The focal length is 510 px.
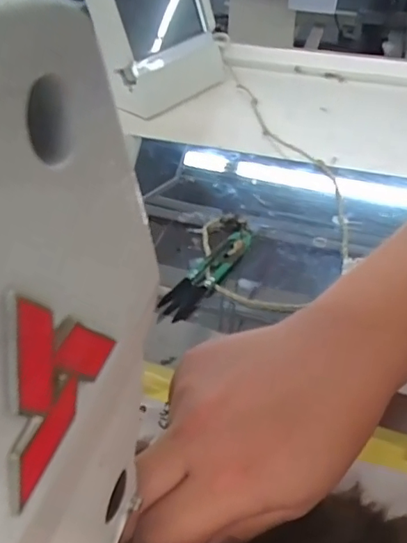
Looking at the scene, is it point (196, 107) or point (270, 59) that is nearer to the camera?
point (196, 107)

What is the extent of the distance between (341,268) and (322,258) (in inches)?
0.86

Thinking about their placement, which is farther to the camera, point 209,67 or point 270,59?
point 270,59

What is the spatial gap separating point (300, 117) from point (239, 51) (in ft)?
0.61

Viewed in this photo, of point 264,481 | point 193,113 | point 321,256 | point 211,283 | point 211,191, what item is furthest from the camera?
point 193,113

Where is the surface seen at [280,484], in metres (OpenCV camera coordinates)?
(0.031, 0.086, 0.203)

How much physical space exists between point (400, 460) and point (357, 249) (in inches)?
6.90

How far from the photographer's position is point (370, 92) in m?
0.70

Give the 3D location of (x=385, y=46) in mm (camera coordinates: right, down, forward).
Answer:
(906, -1123, 2559)

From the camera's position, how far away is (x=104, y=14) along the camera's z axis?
568 mm

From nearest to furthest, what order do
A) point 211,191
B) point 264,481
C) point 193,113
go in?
point 264,481
point 211,191
point 193,113

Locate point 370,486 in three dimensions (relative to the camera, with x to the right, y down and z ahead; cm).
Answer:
(9.1, 11.8, 27.5)

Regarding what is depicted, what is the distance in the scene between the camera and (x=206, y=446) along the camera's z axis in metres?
0.21

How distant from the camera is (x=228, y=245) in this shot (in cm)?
42.6

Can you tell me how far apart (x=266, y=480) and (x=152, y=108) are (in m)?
0.53

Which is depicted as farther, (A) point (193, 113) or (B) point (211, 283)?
(A) point (193, 113)

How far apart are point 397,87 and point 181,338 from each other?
0.53m

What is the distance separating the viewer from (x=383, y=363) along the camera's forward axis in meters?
0.23

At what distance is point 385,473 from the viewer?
0.28m

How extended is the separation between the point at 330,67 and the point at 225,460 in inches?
25.93

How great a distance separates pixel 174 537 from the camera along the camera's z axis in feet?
0.68

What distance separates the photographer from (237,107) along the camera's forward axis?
2.189ft

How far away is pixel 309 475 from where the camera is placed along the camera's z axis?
8.20 inches
